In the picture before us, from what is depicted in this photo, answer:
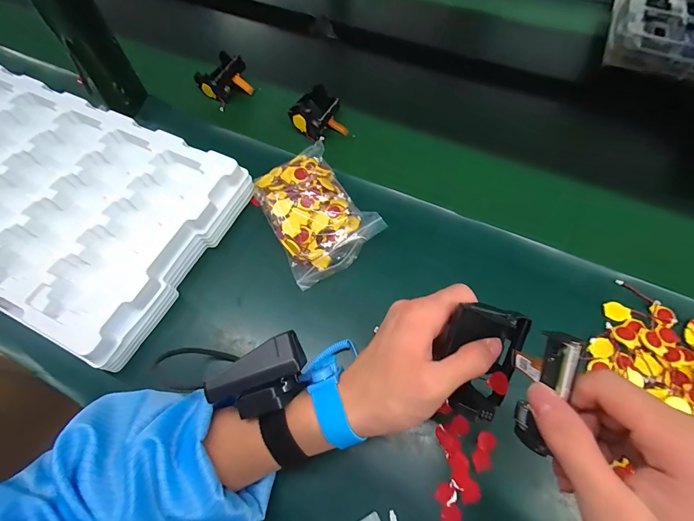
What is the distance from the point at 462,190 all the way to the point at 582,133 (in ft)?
0.84

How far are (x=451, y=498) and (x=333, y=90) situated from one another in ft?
2.38

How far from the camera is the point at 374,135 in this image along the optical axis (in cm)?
75.1

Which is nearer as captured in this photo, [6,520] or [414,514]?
[6,520]

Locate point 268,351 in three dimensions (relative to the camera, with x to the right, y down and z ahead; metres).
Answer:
(-0.057, 0.066, 0.240)

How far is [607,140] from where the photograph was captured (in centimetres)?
66.8

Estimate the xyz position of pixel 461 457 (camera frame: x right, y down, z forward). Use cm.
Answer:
(9.9, 17.1, 28.8)

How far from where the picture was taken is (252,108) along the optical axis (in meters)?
0.53

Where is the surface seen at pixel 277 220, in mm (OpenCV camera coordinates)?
(-79, -45, 376)

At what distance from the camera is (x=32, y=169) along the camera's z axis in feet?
1.21

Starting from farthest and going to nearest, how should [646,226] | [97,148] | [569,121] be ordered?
1. [569,121]
2. [646,226]
3. [97,148]

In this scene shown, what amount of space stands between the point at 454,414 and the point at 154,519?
0.800ft

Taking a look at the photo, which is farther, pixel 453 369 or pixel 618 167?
pixel 618 167

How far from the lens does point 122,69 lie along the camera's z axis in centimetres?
42.3

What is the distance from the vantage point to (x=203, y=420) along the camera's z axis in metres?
0.24

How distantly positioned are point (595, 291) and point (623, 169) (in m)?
0.48

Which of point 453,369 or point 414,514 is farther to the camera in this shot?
point 414,514

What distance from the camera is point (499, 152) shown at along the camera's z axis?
2.529 feet

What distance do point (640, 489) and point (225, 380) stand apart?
231 mm

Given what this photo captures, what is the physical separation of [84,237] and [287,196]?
8.31 inches

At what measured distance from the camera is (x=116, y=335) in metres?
0.31

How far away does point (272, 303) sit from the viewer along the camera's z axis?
0.37 metres

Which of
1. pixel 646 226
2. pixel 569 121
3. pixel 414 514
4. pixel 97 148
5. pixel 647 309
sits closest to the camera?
pixel 414 514
